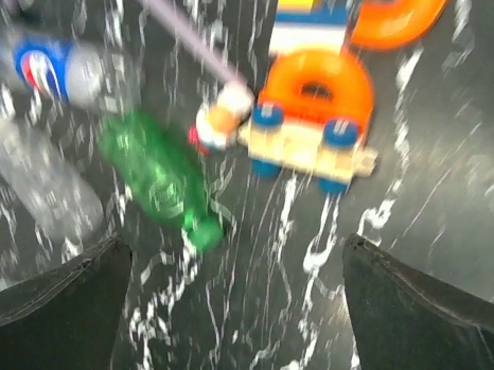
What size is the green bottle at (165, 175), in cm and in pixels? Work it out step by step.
Actual size ≈ 15.3 cm
Opposite edges: (121, 116), (215, 244)
Apparent size = sqrt((215 - 121)^2 + (244 - 116)^2) = 159 px
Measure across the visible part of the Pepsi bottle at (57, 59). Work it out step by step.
Actual size ≈ 6.2 cm
Opposite edges: (50, 96), (62, 39)
Apparent size = sqrt((62 - 50)^2 + (96 - 39)^2) = 58 px
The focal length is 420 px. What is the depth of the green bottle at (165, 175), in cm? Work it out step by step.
Distance from the camera = focal length * actual size / apparent size = 420 * 15.3 / 159 = 40.4 cm
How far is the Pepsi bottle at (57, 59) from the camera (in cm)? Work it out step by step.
Distance from the camera = focal length * actual size / apparent size = 420 * 6.2 / 58 = 44.9 cm
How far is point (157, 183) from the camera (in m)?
0.376
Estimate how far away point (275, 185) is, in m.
0.394
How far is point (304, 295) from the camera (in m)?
0.380
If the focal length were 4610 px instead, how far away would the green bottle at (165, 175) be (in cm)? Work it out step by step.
Distance from the camera = focal length * actual size / apparent size = 4610 * 15.3 / 159 = 443.6 cm
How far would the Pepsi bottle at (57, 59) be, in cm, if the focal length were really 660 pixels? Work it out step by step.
Distance from the camera = focal length * actual size / apparent size = 660 * 6.2 / 58 = 70.6 cm
